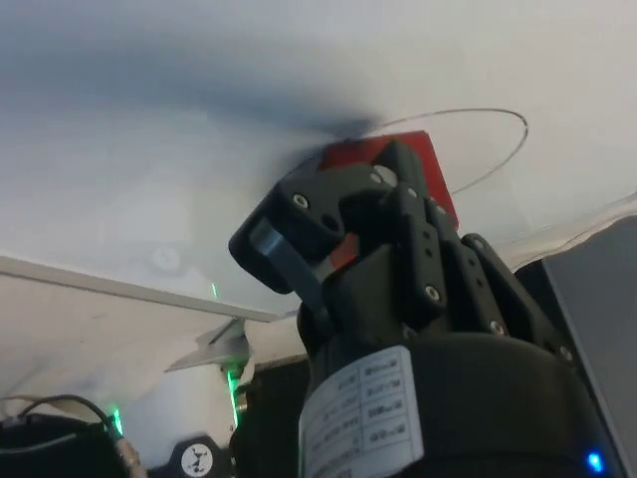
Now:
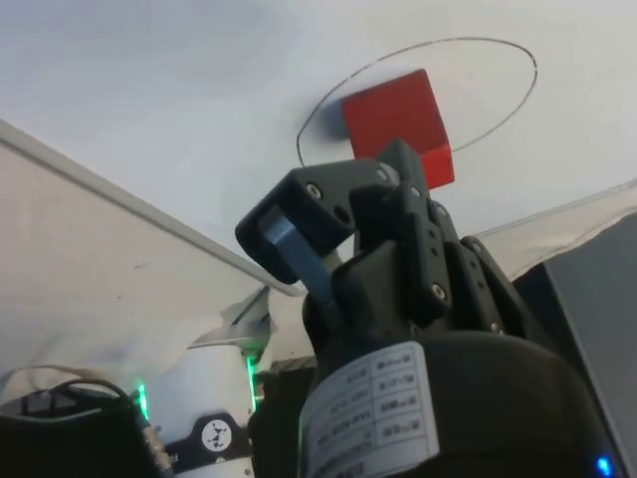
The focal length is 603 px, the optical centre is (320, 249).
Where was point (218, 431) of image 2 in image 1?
[198, 456]
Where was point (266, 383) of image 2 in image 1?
[248, 392]
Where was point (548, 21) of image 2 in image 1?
[542, 85]
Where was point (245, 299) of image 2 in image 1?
[218, 327]
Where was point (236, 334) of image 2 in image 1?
[214, 353]
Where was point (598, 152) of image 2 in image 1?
[593, 181]
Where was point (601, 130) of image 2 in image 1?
[597, 165]
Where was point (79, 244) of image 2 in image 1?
[24, 309]
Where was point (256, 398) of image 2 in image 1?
[238, 410]
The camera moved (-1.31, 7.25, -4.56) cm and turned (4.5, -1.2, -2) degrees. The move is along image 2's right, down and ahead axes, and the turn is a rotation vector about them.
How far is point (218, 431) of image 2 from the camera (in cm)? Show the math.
In image 1: (198, 456)
Lens distortion: small
Without the rotation = (198, 456) rotated by (-4.5, 1.2, 2) degrees = (199, 505)
Disparity in y = 505 − 431 = 74 px
Pixels from centre = 505 − 249 = 256 px
Depth = (focal length × move down − pixels from centre × move ahead) / disparity = (603 × 7.25 − 256 × (-4.56)) / 74 = (4371.75 − (-1167.36)) / 74 = 5539.11 / 74 = 74.9 cm
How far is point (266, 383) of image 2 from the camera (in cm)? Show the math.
In image 1: (248, 392)
Lens distortion: small
Without the rotation = (248, 392) rotated by (-4.5, 1.2, 2) degrees = (253, 440)
Disparity in y = 440 − 383 = 57 px
Pixels from centre = 440 − 249 = 191 px
Depth = (focal length × move down − pixels from centre × move ahead) / disparity = (603 × 7.25 − 191 × (-4.56)) / 57 = (4371.75 − (-870.96)) / 57 = 5242.71 / 57 = 92.0 cm
